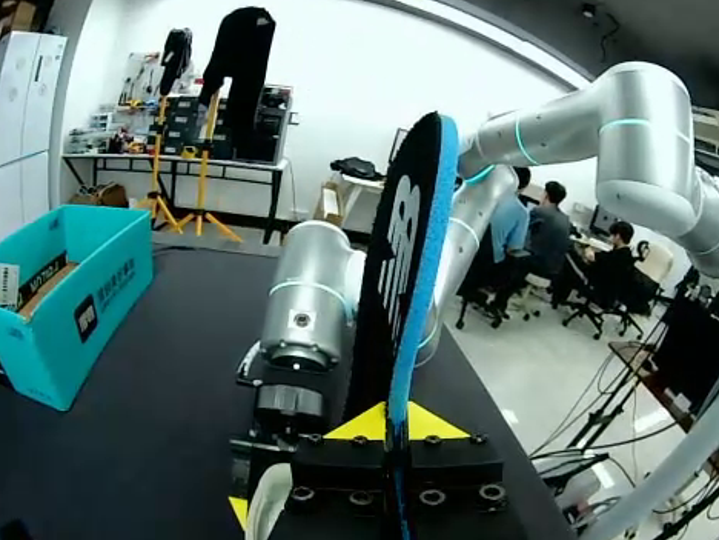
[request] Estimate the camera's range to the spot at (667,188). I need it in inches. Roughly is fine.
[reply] About 8 inches.
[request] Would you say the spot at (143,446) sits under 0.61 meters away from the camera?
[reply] Yes.
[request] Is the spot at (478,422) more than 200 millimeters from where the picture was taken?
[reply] Yes.
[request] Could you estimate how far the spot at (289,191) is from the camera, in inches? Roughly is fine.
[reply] About 119 inches.
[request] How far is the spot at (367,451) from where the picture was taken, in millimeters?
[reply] About 78 millimeters.
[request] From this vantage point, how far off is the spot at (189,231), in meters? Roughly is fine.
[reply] About 2.66 meters.
